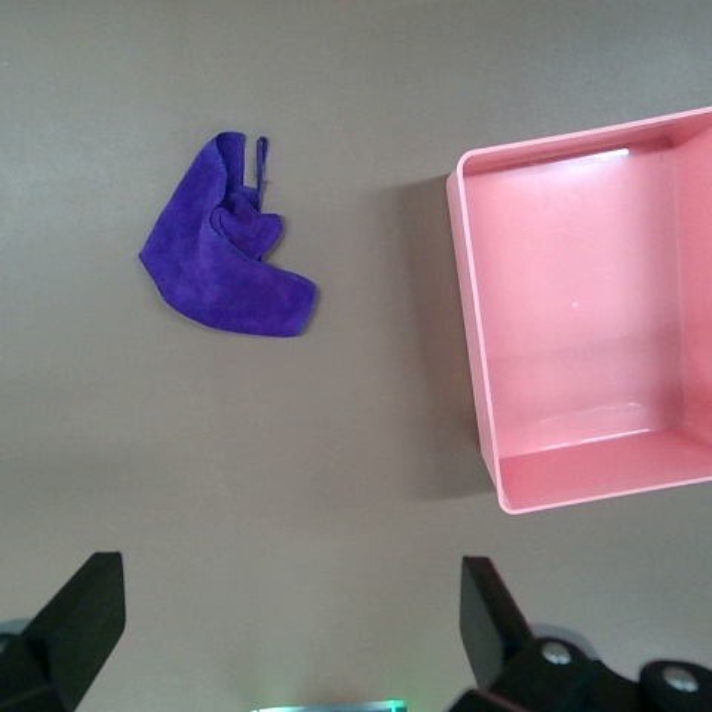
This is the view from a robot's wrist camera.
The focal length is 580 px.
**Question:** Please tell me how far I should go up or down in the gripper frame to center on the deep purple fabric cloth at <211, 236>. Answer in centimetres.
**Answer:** 12.7 cm up

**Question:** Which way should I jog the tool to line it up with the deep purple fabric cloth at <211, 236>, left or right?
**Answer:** left

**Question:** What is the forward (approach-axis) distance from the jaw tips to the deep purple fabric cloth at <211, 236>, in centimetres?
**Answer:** ~36.7 cm

